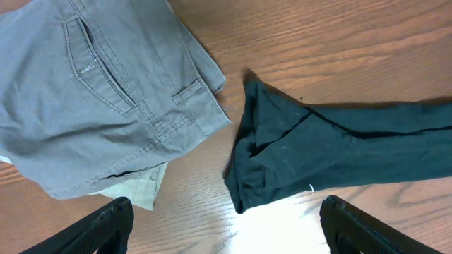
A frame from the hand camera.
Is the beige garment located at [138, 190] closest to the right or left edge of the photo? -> left
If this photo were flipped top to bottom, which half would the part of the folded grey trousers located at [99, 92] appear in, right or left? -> left
